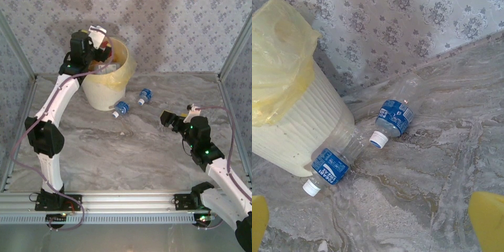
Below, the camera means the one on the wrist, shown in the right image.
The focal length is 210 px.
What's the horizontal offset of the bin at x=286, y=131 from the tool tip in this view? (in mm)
143 millimeters left
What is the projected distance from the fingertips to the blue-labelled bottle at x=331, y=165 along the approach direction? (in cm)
about 24.8 centimeters
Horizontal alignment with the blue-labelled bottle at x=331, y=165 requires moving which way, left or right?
left
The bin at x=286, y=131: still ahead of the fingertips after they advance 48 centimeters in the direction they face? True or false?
false
